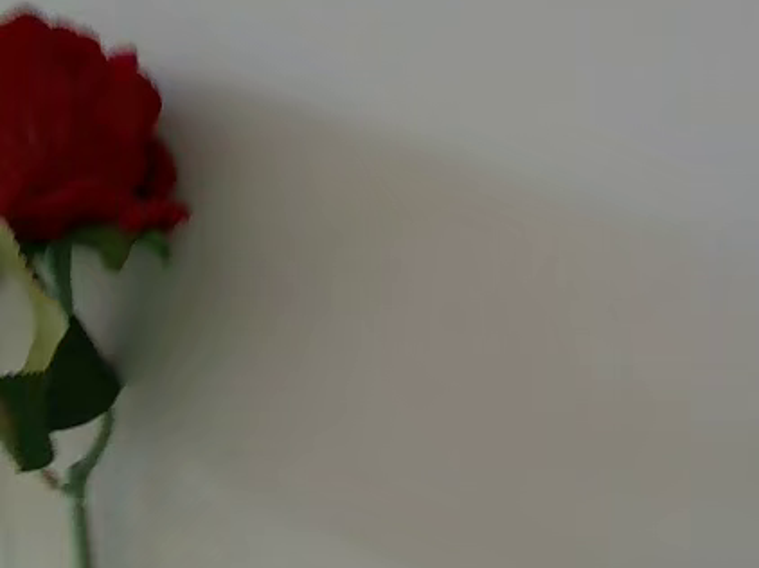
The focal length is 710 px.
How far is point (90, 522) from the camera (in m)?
0.26
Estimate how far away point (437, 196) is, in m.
0.23
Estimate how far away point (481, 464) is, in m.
0.23
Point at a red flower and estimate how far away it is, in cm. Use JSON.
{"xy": [72, 132], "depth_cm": 19.7}
